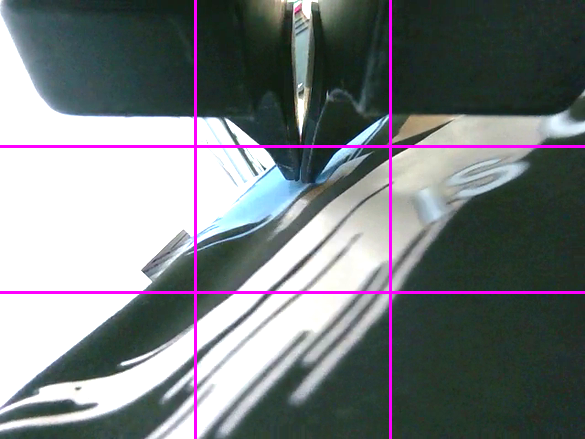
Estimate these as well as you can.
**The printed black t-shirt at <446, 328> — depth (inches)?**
1.8 in

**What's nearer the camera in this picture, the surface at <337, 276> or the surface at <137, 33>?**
The surface at <137, 33>

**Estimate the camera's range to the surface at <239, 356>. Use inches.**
2.4 in

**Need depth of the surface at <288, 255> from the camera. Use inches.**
3.4 in

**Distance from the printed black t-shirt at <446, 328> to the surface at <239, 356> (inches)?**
1.4 in

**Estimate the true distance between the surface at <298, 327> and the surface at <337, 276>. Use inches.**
0.5 in

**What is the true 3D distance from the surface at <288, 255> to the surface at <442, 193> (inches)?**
1.5 in

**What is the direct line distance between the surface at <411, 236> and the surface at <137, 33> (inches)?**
2.1 in

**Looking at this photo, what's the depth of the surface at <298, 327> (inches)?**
2.4 in

